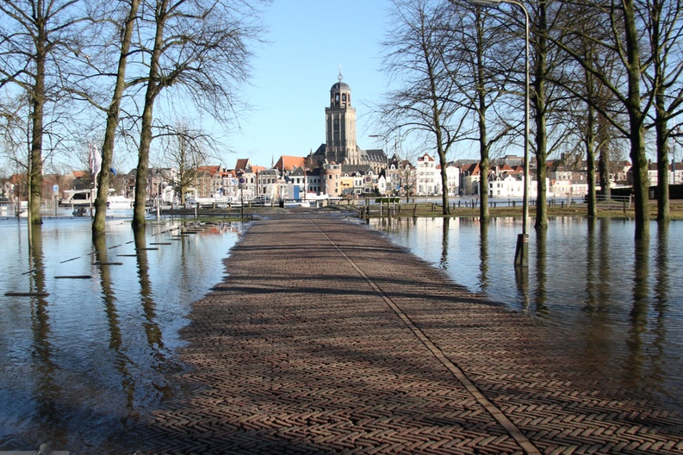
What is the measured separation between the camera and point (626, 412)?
17.1 ft

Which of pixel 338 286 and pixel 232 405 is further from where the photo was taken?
pixel 338 286

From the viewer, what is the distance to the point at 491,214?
140 feet

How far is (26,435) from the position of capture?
4702 millimetres

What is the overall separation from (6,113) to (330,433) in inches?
494

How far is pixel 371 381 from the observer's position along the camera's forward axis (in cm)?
605

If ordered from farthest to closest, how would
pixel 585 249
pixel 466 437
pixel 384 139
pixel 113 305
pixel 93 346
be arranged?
pixel 384 139 > pixel 585 249 > pixel 113 305 > pixel 93 346 > pixel 466 437

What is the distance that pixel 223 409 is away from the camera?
5.28 meters

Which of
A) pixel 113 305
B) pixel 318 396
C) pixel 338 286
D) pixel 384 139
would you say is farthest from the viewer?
pixel 384 139

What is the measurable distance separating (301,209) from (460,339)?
54.9 m

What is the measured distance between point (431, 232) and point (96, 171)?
46.7ft

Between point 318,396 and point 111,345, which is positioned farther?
point 111,345

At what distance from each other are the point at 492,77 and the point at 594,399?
1735 centimetres

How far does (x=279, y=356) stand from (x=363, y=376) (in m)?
1.14

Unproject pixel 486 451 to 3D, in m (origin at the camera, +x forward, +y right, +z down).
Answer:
(4.43, 0.96, 1.48)

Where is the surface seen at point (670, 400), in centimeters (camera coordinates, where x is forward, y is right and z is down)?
(551, 269, 141)

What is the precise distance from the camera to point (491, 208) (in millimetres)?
51194

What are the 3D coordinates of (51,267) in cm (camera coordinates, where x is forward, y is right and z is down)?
(1481, -663, 91)

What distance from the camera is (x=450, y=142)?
35.0 m

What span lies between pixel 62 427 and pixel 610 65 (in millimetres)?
23157

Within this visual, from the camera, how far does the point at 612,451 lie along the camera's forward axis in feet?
14.5

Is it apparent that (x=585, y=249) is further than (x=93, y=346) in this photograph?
Yes

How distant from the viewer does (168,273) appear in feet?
45.9
